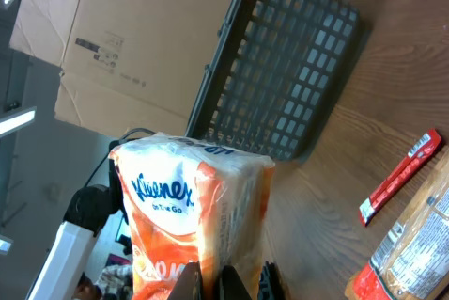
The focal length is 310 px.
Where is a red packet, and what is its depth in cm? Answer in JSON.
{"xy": [422, 150], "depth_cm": 37.1}
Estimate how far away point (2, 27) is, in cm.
298.5
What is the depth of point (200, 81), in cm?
98.4
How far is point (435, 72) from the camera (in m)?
0.409
